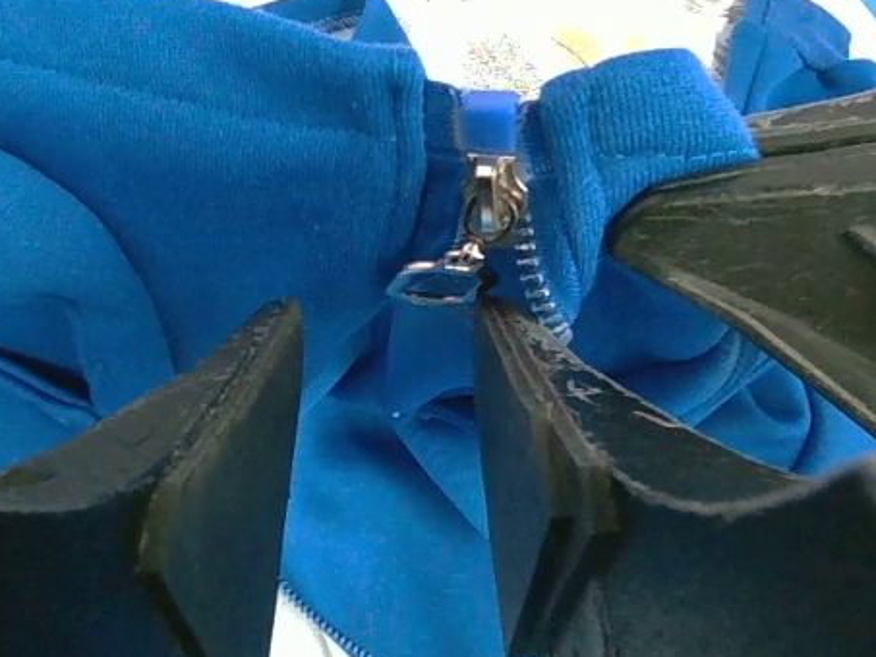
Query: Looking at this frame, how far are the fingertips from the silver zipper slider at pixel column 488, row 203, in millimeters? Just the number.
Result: 34
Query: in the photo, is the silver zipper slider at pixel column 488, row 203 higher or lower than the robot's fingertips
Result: higher
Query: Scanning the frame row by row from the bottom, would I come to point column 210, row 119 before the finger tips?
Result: no
